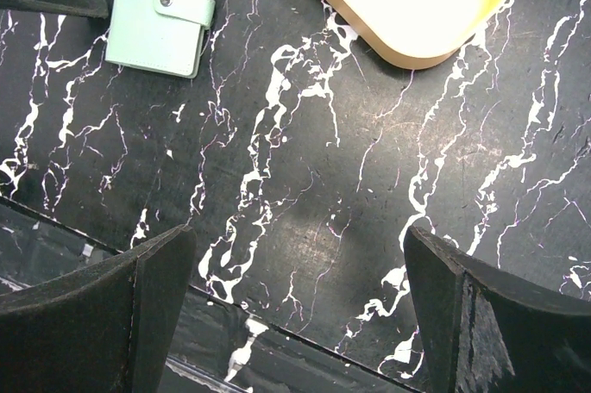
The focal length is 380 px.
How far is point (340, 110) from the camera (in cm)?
29.6
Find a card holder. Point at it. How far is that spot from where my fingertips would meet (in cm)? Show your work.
Where the fingertips would meet: at (297, 234), depth ≈ 14.9 cm
Card holder: at (165, 7), depth ≈ 28.7 cm
Ahead = object depth − fingertip depth = 28.7 − 14.9 = 13.8 cm
Right of the fingertips ≈ -11.0 cm
Down from the fingertips ≈ -15.9 cm
Distance = √(ahead² + right² + down²) = √(13.8² + (-11.0)² + (-15.9)²) = 23.8 cm
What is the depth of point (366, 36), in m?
0.272
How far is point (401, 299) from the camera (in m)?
0.300
